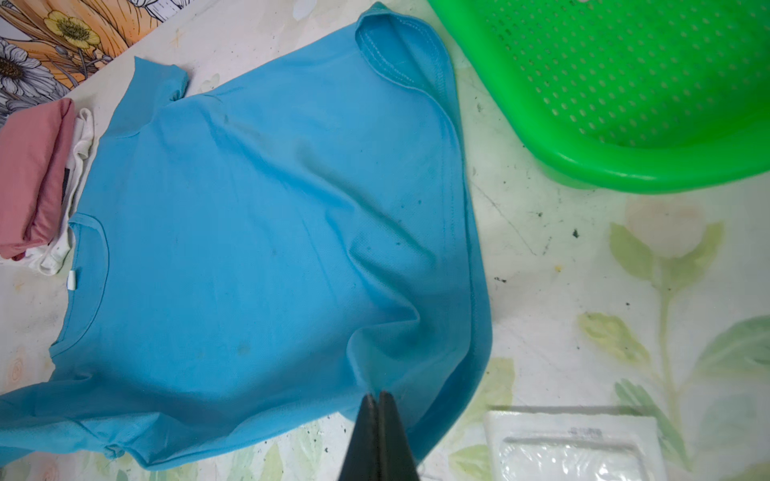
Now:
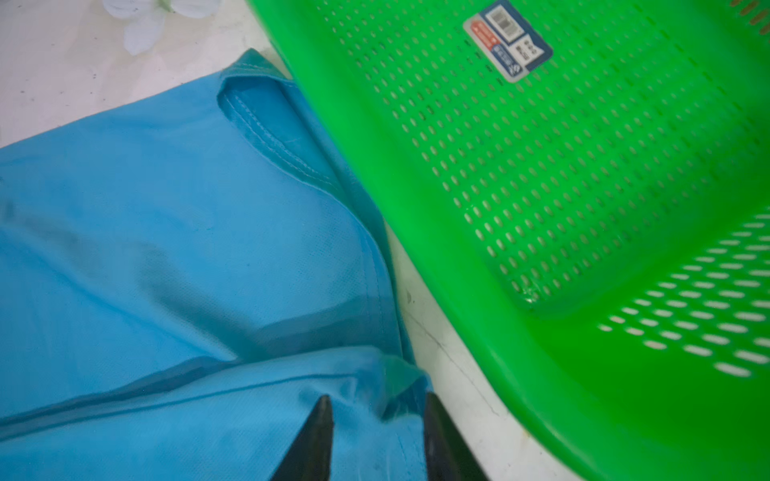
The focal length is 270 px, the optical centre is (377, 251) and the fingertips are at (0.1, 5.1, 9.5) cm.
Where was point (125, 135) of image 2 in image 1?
[290, 72]
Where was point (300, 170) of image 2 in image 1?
[404, 81]
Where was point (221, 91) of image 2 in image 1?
[358, 28]
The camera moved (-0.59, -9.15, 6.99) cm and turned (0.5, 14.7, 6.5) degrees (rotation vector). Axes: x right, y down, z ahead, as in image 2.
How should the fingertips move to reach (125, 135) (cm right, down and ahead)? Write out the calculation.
In image 1: (290, 72)
Lens distortion: small, but non-square pixels can throw off triangulation
Estimated depth: about 20.5 cm
Right of the camera: about -19.2 cm
Down from the camera: about -8.3 cm
From the fingertips = (right, down, depth) - fingertips = (-19.2, -8.3, 20.5) - (0.1, 5.1, 9.5) = (-19.3, -13.4, 11.0) cm
Between the fingers? no
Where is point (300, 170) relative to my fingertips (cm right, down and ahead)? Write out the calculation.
In image 1: (404, 81)
Lens distortion: small, but non-square pixels can throw off triangulation
Estimated depth: about 18.2 cm
Right of the camera: about -5.2 cm
Down from the camera: about -5.1 cm
From the fingertips = (right, down, depth) - fingertips = (-5.2, -5.1, 18.2) - (0.1, 5.1, 9.5) = (-5.3, -10.2, 8.7) cm
Between the fingers? no
